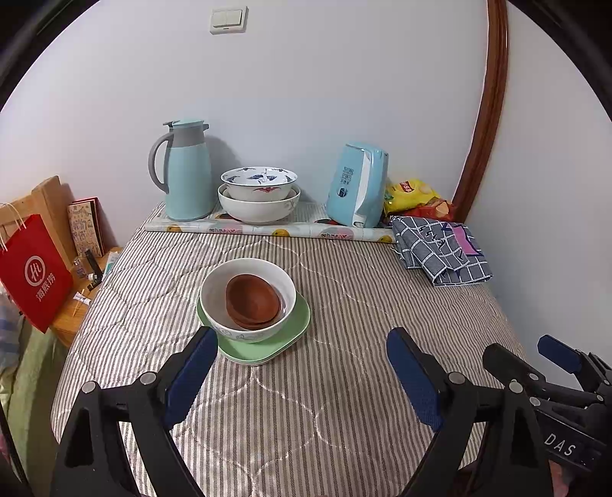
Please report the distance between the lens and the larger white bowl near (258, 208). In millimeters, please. Roughly 465 mm.
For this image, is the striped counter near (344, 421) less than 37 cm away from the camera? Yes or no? yes
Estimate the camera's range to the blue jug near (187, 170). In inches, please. The depth is 17.7 in.
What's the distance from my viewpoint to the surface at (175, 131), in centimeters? Close to 39.4 cm.
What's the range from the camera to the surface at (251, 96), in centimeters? Roughly 47.1 cm from the viewpoint.
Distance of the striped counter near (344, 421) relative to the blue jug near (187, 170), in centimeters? About 54.9 cm.
